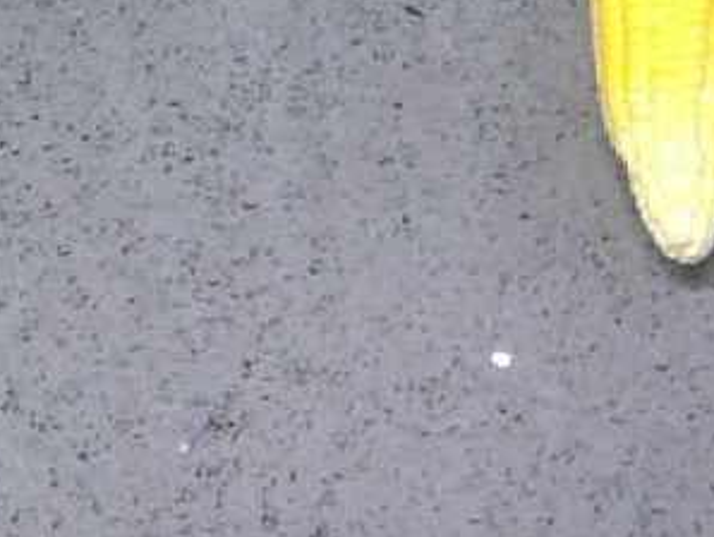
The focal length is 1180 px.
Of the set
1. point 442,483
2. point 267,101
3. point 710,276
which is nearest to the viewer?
point 442,483

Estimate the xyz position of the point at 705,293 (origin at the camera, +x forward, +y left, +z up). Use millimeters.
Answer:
(287, -86, -6)

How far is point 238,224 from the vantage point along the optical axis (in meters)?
0.303

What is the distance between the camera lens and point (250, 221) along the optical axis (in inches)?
11.92

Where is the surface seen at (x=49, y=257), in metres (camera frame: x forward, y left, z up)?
(0.299, 0.076, 0.002)

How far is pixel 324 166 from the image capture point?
31.1 centimetres

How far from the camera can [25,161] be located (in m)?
0.315

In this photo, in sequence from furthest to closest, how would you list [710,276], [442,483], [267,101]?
[267,101] → [710,276] → [442,483]

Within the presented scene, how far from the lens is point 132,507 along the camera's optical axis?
264 millimetres

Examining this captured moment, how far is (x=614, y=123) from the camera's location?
286mm

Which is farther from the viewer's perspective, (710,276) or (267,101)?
(267,101)

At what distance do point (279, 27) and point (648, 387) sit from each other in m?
0.145

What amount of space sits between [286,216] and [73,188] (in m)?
0.056

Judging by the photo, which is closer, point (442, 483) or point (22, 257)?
point (442, 483)

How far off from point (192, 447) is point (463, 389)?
0.064 m

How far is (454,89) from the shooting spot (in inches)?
12.73

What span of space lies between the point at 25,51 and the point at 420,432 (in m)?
0.157

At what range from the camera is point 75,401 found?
0.278 m

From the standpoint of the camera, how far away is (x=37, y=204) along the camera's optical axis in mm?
308

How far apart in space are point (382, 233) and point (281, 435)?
60 mm

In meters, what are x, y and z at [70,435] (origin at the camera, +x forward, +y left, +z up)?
(0.273, 0.066, -0.038)

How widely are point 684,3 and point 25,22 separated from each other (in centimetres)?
17.9

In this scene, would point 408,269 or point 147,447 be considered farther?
point 408,269
